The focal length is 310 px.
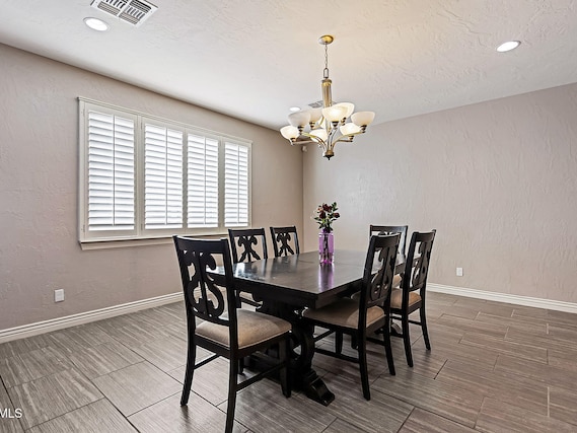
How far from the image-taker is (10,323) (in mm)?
2799

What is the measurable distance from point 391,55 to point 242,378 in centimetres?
315

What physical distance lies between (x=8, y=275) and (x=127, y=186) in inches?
54.8

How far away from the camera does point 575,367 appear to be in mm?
2498

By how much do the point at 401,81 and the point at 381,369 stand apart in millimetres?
3097

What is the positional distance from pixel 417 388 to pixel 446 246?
314 cm

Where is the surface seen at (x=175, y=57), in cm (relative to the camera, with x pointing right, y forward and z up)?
(-111, 306, 157)

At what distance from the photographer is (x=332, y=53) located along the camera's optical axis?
9.93 feet

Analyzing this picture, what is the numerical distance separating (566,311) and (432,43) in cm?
356

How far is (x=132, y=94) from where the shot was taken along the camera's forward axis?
3702mm

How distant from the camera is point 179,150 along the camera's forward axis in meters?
4.18

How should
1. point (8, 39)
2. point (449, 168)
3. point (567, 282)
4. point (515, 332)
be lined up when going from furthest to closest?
point (449, 168)
point (567, 282)
point (515, 332)
point (8, 39)

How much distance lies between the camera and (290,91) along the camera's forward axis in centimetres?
395

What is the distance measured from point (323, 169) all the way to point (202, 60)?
340cm

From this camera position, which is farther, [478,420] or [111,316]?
[111,316]

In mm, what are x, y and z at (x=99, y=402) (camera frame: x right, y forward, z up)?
(-1186, 1926, -1165)

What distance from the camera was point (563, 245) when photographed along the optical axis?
3.98 meters

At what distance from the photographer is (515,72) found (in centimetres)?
355

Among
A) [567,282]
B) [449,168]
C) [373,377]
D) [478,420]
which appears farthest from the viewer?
[449,168]

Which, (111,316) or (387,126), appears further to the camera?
(387,126)

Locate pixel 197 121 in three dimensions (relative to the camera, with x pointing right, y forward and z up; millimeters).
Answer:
(-1302, 4414, 1355)

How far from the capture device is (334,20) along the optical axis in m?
2.52
